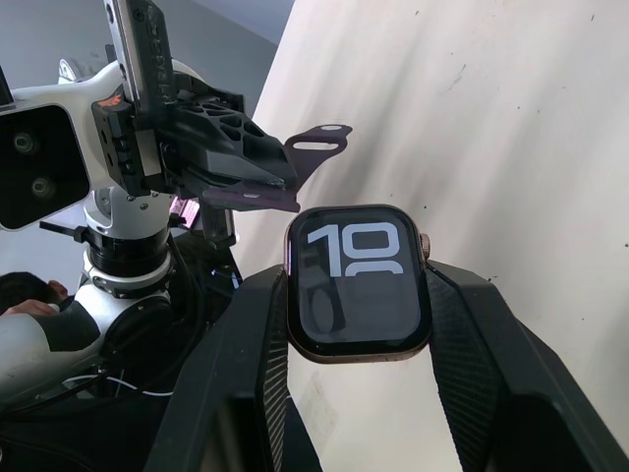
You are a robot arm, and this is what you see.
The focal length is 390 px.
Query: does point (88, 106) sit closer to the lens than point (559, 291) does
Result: no
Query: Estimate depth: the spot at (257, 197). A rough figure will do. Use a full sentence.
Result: The distance from the camera to the spot at (257, 197) is 12cm.
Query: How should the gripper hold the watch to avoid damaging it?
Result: Grip it gently by the sides of its case, without pressing hard on the screen or the crown.
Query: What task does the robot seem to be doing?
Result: Handling a smartwatch with its gripper.
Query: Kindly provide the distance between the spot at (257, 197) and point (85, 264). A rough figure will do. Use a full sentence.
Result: The estimated distance from point (85, 264) to the spot at (257, 197) is 26cm.
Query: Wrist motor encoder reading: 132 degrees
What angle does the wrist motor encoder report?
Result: 132 degrees.
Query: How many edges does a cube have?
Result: 12 edges.
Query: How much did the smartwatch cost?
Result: Can't tell from the photo.
